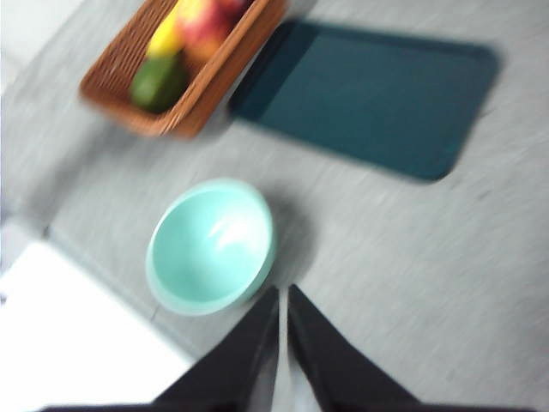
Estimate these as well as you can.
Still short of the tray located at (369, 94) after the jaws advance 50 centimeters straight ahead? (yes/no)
No
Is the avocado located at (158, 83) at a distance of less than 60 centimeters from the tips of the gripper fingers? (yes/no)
Yes
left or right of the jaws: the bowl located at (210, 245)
Left
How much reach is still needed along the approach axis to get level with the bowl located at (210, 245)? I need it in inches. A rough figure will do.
10 inches
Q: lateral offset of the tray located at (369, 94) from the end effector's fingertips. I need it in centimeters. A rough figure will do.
Right by 9 centimeters
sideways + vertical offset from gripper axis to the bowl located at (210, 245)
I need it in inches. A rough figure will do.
Left by 3 inches and down by 4 inches
